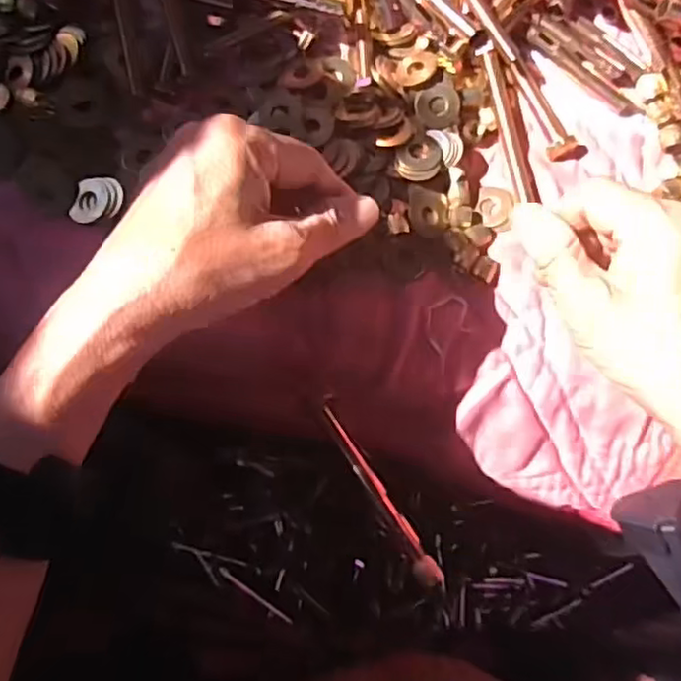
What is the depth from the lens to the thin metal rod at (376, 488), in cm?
31.9
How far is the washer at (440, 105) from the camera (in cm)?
36.9
